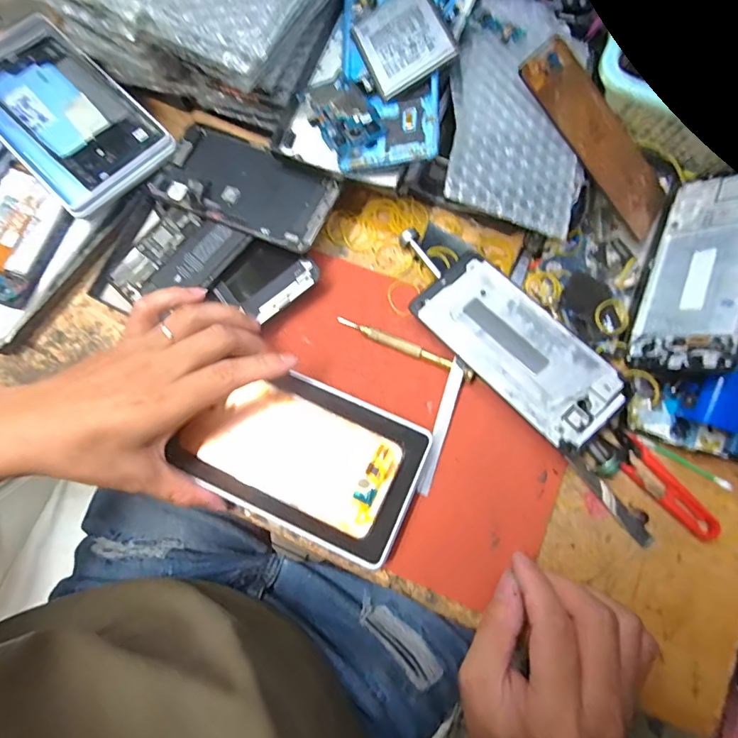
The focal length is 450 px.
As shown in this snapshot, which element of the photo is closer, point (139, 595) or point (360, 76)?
point (360, 76)

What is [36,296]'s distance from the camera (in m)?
0.361

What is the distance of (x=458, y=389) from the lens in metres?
0.337

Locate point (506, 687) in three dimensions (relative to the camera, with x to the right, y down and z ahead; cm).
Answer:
(7.7, 17.8, 25.4)

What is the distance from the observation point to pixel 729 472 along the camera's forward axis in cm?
32.6

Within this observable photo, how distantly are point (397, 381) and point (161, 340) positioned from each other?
168 mm

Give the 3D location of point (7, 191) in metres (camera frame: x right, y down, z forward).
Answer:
(-0.296, -0.145, 0.371)

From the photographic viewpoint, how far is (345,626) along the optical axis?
0.468 m

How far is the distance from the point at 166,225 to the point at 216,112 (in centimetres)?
10.7

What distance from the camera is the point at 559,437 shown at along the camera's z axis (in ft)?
1.004

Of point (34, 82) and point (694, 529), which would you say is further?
point (34, 82)

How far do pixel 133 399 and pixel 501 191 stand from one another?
0.879 feet

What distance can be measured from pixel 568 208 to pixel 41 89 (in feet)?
1.453

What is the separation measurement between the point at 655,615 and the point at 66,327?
0.488 m

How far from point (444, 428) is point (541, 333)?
98 mm

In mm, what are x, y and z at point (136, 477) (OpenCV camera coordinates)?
(-149, 70, 292)

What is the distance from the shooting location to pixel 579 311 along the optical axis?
13.42 inches

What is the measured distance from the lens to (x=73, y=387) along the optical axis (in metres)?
0.280

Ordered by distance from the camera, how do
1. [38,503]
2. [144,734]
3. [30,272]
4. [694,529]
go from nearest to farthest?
[144,734] < [694,529] < [30,272] < [38,503]

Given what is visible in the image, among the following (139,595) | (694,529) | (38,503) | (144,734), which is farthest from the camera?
(38,503)

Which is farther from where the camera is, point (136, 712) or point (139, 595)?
point (139, 595)

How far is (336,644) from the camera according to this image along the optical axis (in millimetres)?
456

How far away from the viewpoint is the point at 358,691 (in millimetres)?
429
